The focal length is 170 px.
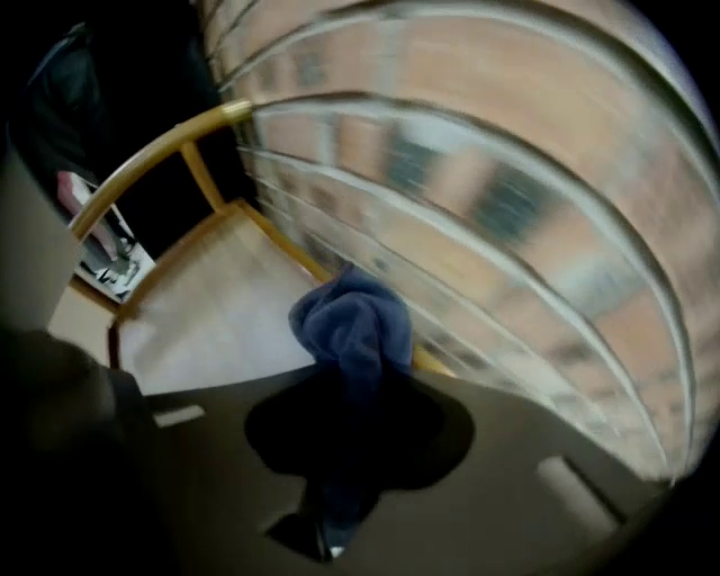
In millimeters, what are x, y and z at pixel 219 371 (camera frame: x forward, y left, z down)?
(102, 111, 70)

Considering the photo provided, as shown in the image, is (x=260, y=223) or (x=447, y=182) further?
(x=260, y=223)

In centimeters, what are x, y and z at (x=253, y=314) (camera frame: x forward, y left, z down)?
(12.6, 8.8, 2.6)

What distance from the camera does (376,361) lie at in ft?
0.310

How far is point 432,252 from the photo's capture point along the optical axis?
0.117m

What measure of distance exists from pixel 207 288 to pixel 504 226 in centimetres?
24.3

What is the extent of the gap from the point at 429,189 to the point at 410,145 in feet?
0.088

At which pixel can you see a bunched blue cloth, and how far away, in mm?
(354,325), 103 mm

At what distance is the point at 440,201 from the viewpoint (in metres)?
0.087

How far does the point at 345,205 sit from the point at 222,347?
163 millimetres

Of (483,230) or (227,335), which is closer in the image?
(483,230)

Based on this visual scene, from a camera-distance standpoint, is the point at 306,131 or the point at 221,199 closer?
the point at 306,131

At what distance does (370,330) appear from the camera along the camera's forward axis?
10.1 cm

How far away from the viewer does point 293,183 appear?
0.182 meters

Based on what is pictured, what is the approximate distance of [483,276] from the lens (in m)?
0.098

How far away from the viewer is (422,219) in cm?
10.4

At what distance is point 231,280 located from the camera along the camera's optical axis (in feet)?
0.467
